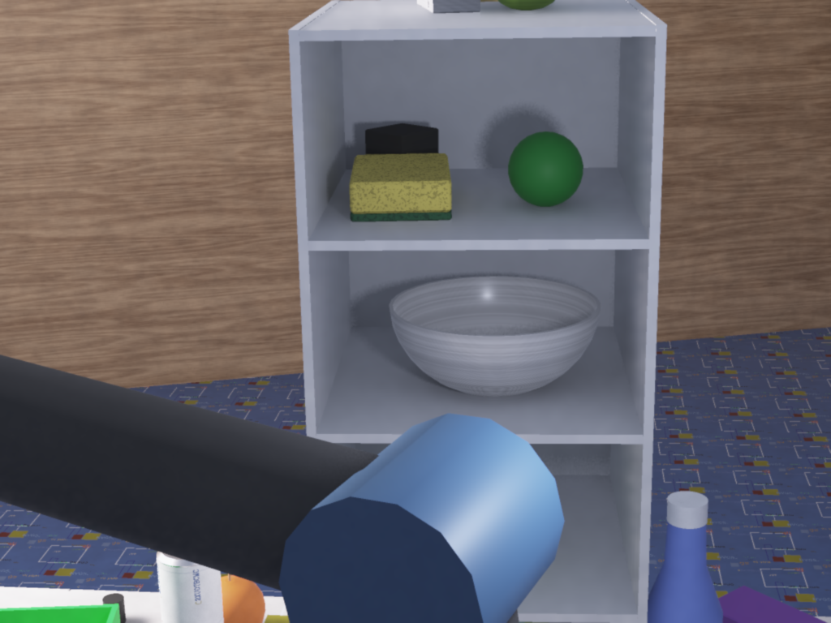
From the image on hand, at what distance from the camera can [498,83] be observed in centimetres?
117.9

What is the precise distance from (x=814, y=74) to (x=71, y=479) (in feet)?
14.108

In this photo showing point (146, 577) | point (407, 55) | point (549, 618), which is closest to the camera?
point (549, 618)

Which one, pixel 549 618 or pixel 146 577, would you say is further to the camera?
pixel 146 577

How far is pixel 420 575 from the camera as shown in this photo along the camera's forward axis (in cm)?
47.2

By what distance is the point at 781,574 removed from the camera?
3.076 metres

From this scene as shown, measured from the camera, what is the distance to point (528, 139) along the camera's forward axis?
1.031 metres

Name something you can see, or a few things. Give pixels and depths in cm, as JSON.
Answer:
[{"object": "sponge", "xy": [400, 187], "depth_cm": 100.6}]

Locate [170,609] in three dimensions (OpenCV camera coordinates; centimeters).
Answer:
(-20.9, 25.5, 118.1)

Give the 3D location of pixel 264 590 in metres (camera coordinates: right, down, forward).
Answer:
(-0.333, 0.616, 3.052)

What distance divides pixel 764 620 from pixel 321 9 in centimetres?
62.2

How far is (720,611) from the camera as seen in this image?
1050 millimetres

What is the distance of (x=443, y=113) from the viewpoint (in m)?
1.189

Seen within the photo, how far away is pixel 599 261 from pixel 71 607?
552 mm

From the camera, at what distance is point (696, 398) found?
414.5 centimetres

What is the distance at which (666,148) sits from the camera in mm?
4480

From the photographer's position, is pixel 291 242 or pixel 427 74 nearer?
pixel 427 74

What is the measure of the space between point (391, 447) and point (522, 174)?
52.3cm
